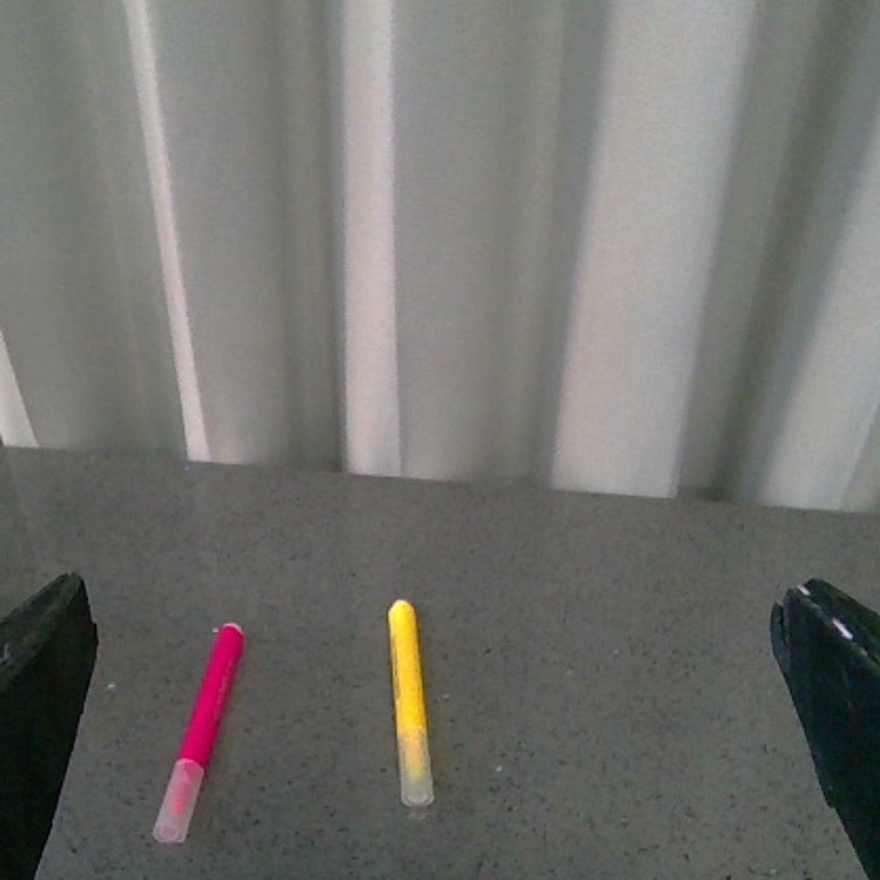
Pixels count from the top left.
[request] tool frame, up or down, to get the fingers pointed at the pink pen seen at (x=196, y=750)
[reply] Down.
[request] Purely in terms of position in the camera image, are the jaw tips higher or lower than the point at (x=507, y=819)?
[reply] Higher.
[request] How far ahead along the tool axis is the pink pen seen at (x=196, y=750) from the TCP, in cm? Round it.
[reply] About 20 cm.
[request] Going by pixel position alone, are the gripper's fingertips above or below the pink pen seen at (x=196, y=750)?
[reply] Above.
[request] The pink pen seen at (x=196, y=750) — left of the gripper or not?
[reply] yes
